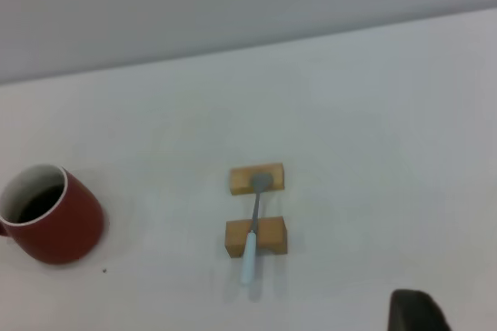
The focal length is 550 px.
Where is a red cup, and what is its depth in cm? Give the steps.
Pixel: (63, 235)
Endpoints: (11, 181), (83, 253)
Size in pixels = √((83 - 11)² + (253 - 181)²) = 102 px
Real size ≈ 11.1 cm
Distance from the camera = focal length · real size / size in pixels = 550 · 11.1 / 102 = 59.9 cm
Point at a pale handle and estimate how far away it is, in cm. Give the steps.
Pixel: (248, 266)
Endpoints: (246, 284), (251, 232)
Size in pixels = √((251 - 246)² + (284 - 232)²) = 52 px
Real size ≈ 5.4 cm
Distance from the camera = focal length · real size / size in pixels = 550 · 5.4 / 52 = 57.1 cm
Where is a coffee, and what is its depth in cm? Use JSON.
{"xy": [40, 204], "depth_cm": 62.8}
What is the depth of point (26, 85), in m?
0.822
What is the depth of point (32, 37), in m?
0.796
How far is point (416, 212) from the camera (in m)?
0.587
